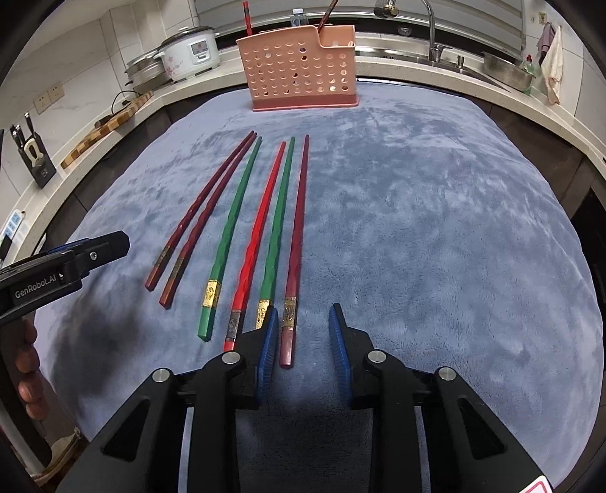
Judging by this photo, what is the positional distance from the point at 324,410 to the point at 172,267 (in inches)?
5.80

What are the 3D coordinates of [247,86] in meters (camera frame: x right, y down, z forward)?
(-0.155, -0.459, 0.505)

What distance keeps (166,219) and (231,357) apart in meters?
0.178

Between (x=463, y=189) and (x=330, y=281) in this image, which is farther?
(x=463, y=189)

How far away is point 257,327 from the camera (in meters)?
0.127

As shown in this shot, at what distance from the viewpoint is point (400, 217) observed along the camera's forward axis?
162 mm

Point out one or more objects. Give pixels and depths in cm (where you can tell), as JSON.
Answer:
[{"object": "blue-grey cloth", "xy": [436, 227], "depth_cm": 15.1}, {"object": "pink perforated utensil holder", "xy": [303, 72], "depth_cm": 27.8}, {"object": "knife block", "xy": [43, 172]}]

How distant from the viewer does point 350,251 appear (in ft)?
0.498

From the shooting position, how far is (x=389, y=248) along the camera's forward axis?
0.148 metres

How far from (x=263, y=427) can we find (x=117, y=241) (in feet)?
0.486

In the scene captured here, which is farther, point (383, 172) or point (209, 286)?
point (383, 172)

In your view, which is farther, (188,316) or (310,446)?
(188,316)

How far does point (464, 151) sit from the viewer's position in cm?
20.4

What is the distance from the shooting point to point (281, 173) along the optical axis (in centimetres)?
21.3

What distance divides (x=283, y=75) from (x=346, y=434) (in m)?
0.425

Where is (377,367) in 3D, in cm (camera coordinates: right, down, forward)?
(2.5, 3.9, 7.2)

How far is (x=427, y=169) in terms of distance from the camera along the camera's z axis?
19.1 centimetres

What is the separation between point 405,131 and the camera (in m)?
0.236
